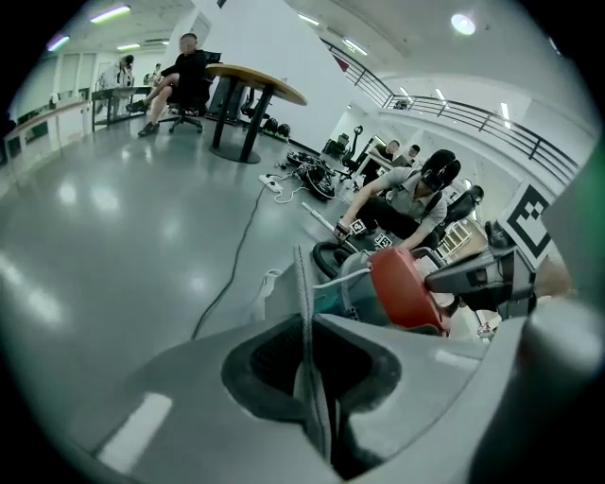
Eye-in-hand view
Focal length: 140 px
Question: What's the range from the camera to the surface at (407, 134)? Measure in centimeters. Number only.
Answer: 337.3

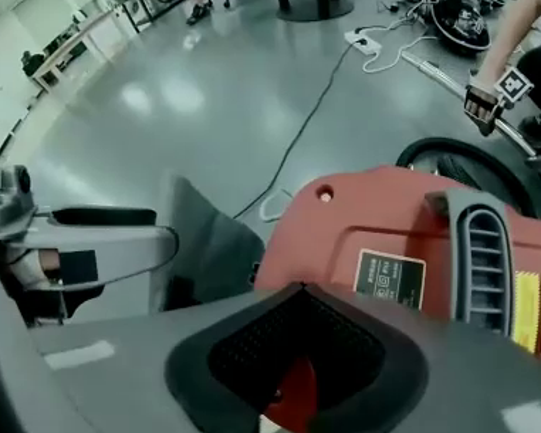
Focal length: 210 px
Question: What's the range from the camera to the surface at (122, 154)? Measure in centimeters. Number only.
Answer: 94.3

